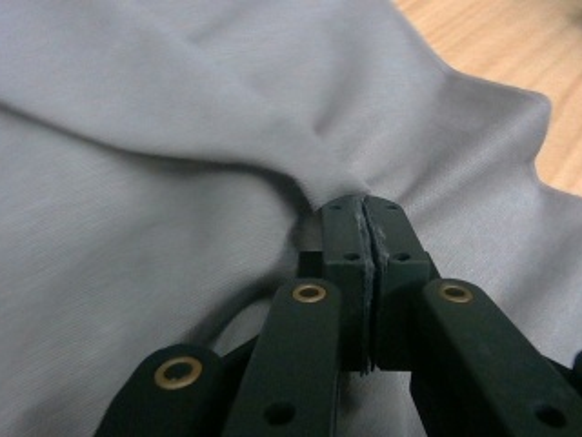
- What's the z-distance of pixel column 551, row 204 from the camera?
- 0.147 m
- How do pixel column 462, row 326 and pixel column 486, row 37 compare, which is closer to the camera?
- pixel column 462, row 326
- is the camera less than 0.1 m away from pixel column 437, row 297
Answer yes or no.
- yes
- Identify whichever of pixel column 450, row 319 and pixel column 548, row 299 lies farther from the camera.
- pixel column 548, row 299
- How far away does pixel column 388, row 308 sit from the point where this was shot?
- 0.081 m
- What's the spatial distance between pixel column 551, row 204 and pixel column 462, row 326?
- 0.115 m
